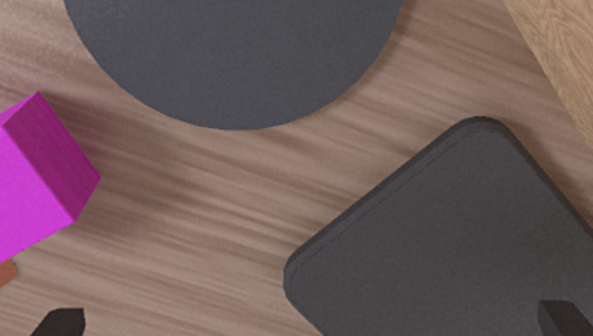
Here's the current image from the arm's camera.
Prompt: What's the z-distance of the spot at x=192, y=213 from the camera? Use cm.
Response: 22.2 cm

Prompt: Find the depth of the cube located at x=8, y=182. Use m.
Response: 0.188 m

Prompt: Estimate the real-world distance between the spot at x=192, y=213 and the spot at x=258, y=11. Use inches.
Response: 2.4 in

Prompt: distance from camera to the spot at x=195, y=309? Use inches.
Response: 9.2 in

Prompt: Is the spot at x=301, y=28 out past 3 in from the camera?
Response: Yep

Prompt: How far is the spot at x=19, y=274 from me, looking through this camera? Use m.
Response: 0.229 m

